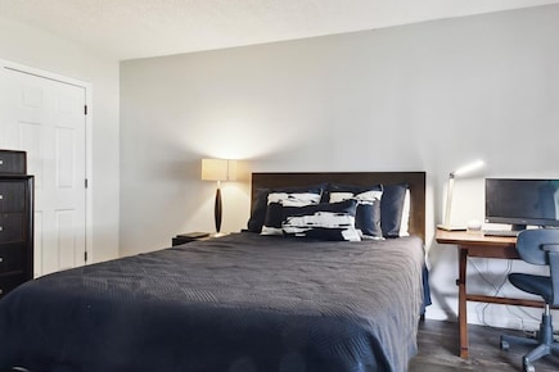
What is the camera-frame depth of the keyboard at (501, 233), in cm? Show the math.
Edges: (483, 232), (518, 233)
True span parallel to the image plane: about 24.4 cm
Span in pixels = sqrt((518 - 483)^2 + (233 - 232)^2) = 35 px
Focal length: about 370 px
Depth = focal length * true span / span in pixels = 370 * 24.4 / 35 = 257.9 cm
